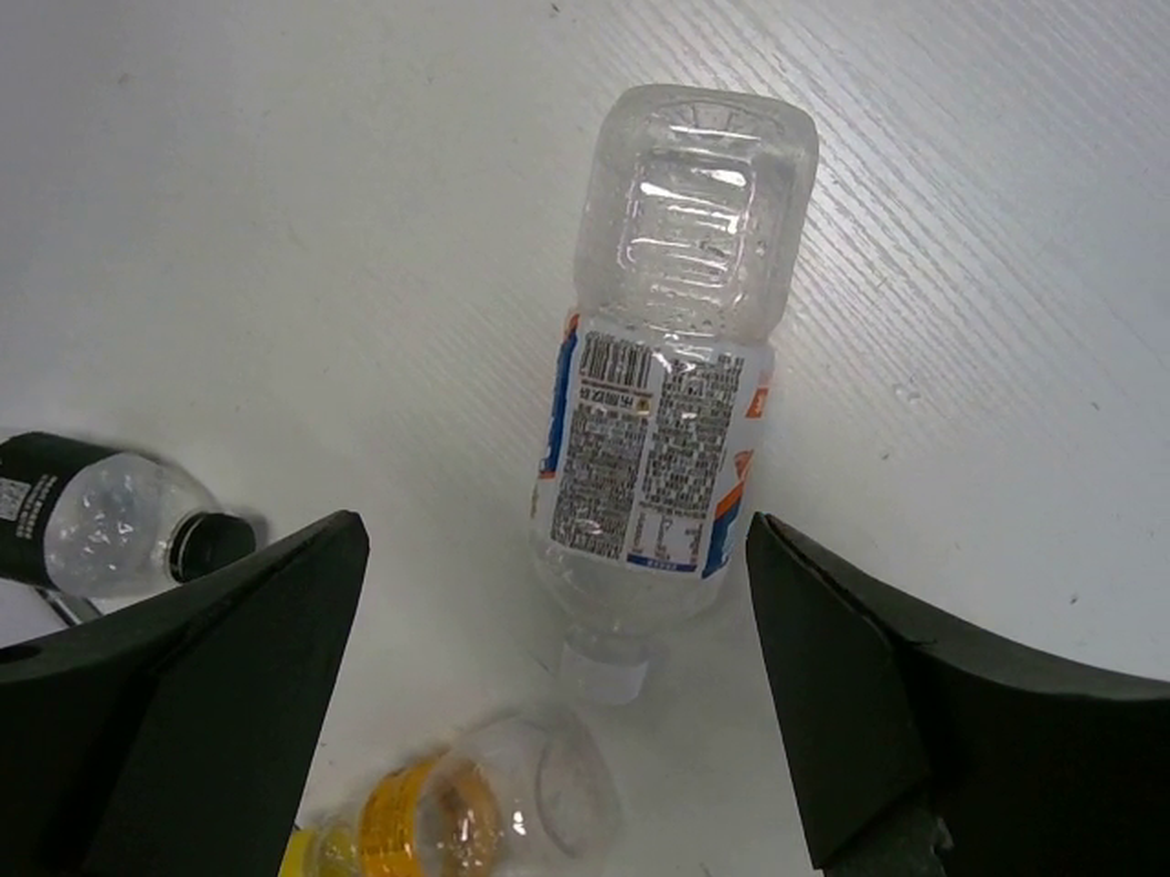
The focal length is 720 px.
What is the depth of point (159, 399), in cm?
32.0
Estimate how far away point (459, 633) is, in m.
0.306
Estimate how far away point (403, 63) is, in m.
0.271
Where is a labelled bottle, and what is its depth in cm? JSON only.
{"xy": [701, 183], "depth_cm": 19.7}
